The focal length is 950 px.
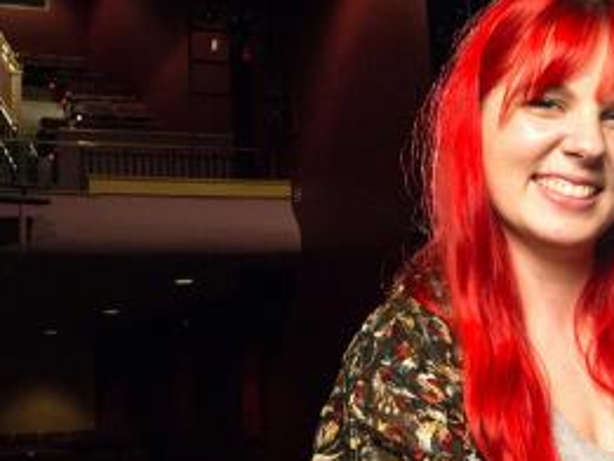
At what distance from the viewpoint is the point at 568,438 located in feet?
2.90

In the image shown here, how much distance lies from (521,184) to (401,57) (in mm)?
7210

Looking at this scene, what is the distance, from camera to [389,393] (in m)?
0.81

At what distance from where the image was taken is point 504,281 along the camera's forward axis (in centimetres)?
94

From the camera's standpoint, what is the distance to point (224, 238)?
32.3 feet

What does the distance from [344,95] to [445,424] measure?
821 centimetres

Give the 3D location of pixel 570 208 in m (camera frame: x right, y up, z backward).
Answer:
(0.25, 0.02, -0.92)

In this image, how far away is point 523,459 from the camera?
0.82m

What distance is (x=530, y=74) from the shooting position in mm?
925

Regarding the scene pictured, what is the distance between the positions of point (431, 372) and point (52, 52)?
17.3 m

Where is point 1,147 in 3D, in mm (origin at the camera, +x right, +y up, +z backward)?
(-3120, 840, -9827)

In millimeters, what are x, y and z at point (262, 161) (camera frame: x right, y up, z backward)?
(-496, 759, -10722)

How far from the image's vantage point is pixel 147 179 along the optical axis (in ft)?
32.5

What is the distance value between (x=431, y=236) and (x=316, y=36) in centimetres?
855

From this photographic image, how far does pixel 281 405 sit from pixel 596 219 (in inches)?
358

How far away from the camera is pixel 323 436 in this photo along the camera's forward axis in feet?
2.86

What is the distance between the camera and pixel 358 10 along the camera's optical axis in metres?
8.67

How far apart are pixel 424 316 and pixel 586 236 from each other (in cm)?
18
